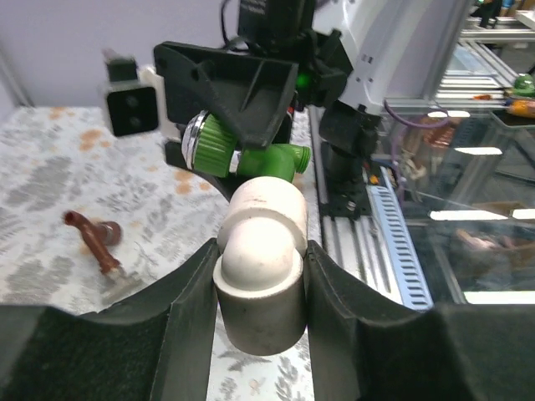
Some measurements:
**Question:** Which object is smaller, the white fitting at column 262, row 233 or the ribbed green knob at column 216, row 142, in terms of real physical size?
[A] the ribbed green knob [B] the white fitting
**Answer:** [A] the ribbed green knob

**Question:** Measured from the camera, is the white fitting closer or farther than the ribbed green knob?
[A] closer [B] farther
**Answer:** [A] closer

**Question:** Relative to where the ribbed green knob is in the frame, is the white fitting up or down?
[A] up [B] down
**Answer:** [B] down

